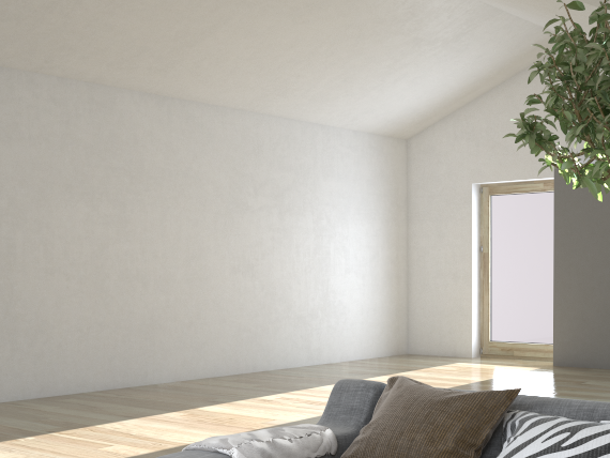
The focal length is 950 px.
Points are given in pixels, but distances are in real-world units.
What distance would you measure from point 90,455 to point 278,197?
5312mm

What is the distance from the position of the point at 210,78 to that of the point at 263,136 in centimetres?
123

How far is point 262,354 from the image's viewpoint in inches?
405

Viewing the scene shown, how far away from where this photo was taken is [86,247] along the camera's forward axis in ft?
28.6

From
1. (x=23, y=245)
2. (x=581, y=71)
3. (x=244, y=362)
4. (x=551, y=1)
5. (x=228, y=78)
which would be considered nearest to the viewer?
(x=581, y=71)

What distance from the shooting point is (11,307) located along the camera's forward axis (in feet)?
26.7

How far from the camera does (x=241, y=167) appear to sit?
10.2m

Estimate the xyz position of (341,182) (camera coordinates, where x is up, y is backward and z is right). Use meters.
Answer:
(0.54, -11.35, 0.44)

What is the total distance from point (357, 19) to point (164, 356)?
369 cm

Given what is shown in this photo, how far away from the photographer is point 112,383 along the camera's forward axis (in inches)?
348

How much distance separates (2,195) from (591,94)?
610 cm

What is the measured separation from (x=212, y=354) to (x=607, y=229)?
14.5 ft

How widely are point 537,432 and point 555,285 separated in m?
8.24

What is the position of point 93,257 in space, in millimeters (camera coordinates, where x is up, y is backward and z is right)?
(-267, -8763, -1895)

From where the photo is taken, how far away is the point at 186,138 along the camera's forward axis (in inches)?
379

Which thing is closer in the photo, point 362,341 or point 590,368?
point 590,368

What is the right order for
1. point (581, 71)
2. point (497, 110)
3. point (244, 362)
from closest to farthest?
point (581, 71) < point (244, 362) < point (497, 110)

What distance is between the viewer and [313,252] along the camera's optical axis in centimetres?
1093

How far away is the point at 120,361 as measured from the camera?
29.2 ft

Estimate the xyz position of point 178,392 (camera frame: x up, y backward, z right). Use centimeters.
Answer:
(-147, -855, -114)

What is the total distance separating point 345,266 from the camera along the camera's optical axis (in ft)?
37.2

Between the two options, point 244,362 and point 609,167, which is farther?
point 244,362

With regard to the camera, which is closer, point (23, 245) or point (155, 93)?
point (23, 245)
